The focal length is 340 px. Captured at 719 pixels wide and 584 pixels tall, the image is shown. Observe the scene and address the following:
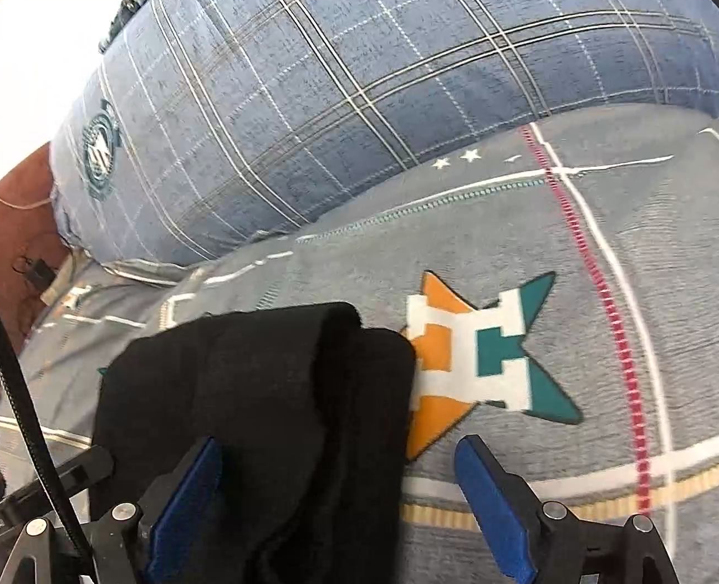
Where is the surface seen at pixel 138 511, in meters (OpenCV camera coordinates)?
(-0.054, 0.051, 0.057)

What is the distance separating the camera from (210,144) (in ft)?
1.215

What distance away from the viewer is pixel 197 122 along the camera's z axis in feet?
1.181

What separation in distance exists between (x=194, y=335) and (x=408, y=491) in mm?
118

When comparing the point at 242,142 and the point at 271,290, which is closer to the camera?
the point at 271,290

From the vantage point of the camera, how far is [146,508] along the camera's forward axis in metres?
0.060

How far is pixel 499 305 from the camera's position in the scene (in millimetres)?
147

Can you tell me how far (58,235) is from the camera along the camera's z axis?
1.834 feet

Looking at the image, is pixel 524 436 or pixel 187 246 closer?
pixel 524 436

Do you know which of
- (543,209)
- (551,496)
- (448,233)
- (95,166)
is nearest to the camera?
(551,496)

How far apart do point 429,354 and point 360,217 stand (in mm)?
182

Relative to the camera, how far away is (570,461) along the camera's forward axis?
8.6cm

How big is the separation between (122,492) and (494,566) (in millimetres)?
171

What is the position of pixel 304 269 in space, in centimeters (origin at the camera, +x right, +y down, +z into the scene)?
(-4.4, -1.8, 27.1)

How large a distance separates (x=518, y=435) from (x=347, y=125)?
32.3 cm

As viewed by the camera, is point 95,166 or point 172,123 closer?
point 172,123

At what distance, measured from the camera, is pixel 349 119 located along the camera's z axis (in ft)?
1.064

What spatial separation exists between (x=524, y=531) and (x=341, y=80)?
14.66 inches

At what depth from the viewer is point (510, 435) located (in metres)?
0.103

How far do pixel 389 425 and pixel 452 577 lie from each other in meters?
0.059

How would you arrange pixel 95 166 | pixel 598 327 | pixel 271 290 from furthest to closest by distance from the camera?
pixel 95 166 > pixel 271 290 > pixel 598 327

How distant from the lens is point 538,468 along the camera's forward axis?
90 millimetres

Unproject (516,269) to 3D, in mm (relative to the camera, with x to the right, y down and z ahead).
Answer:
(78, -13, 158)
